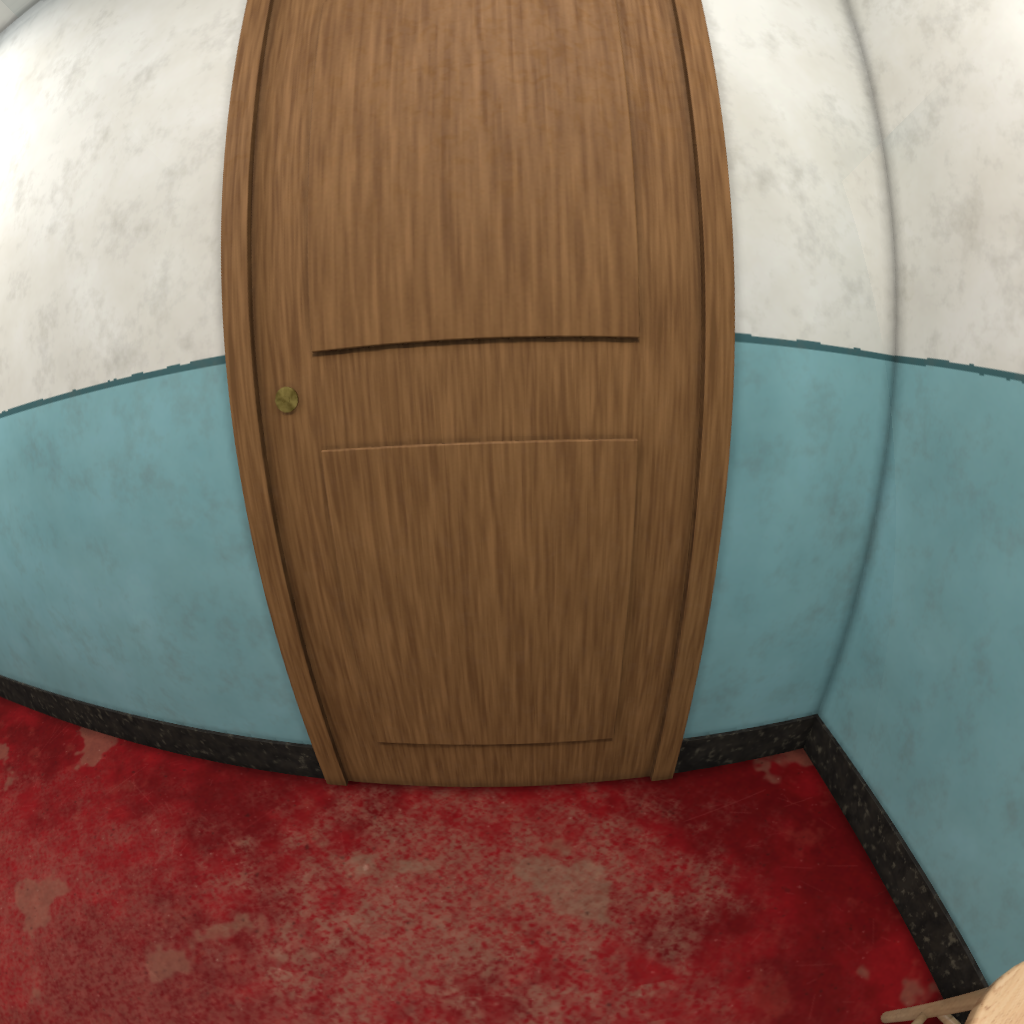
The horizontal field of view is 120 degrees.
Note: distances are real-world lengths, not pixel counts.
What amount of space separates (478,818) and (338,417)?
0.984 metres

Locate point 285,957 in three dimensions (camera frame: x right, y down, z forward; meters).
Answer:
(-0.466, 0.917, 0.628)

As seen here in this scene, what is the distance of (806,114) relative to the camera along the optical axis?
0.639m

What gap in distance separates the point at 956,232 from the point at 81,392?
1.879m

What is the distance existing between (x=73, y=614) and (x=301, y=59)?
152.3cm

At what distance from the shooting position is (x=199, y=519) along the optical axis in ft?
2.988

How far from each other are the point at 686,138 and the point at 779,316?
38.2 cm

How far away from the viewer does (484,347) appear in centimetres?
80.2

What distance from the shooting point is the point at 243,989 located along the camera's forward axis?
528mm

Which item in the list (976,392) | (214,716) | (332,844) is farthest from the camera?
(214,716)

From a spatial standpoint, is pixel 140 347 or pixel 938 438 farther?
pixel 140 347

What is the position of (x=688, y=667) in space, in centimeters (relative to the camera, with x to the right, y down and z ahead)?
(39.4, 34.7, 100.5)

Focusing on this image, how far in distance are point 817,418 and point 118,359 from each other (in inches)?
58.85

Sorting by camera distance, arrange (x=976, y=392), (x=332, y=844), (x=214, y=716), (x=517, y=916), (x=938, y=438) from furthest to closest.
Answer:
(x=214, y=716) > (x=332, y=844) > (x=517, y=916) > (x=938, y=438) > (x=976, y=392)

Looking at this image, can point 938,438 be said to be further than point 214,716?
No

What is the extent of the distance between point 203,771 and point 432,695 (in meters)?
0.822

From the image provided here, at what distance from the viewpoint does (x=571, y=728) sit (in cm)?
106.6

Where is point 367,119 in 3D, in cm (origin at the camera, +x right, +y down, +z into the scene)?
(-25.8, -69.9, 64.7)

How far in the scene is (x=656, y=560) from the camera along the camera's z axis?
934 millimetres

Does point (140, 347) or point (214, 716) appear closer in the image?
point (140, 347)

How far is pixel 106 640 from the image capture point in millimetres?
1025

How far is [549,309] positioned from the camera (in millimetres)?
774

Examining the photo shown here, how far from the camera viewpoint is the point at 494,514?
2.923 ft
